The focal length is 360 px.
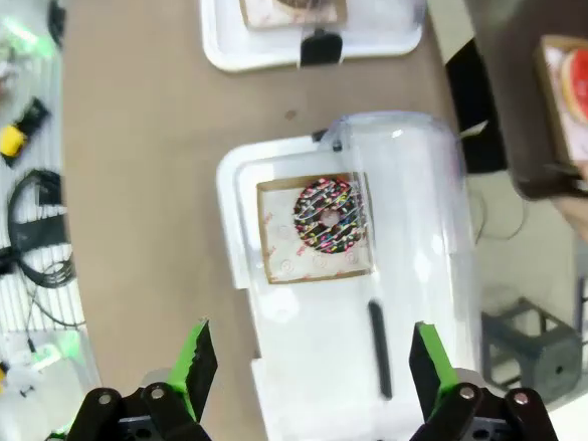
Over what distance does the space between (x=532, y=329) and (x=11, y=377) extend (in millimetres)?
1806

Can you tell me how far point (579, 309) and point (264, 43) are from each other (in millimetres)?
1891

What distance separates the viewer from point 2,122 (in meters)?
0.607

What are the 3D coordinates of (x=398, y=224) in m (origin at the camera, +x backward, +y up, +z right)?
(-0.479, -0.005, 0.142)

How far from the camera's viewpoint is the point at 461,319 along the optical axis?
0.462m

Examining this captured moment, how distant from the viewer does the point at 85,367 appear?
610 mm

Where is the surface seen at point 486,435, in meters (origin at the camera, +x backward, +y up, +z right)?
(-0.088, -0.067, 0.060)

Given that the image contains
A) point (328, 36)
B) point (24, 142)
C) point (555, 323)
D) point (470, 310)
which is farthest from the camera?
point (555, 323)

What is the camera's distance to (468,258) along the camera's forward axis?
457mm

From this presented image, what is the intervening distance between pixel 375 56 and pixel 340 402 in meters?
0.503

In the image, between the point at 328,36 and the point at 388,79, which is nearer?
the point at 328,36

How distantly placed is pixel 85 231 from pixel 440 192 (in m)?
0.514

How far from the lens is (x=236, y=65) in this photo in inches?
17.76

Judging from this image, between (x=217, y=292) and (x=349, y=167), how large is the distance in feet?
0.807

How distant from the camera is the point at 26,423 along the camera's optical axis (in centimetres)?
40.3

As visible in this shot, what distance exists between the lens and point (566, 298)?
1332 millimetres

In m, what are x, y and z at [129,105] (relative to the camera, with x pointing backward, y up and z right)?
(-0.477, 0.168, -0.241)

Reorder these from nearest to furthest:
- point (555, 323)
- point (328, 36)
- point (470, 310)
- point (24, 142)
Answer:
point (328, 36) → point (470, 310) → point (24, 142) → point (555, 323)

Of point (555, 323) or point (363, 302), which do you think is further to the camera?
point (555, 323)

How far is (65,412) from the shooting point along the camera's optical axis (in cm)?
52.0

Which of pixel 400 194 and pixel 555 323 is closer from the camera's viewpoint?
pixel 400 194

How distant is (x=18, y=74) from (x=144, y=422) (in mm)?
870

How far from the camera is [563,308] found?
4.369 feet
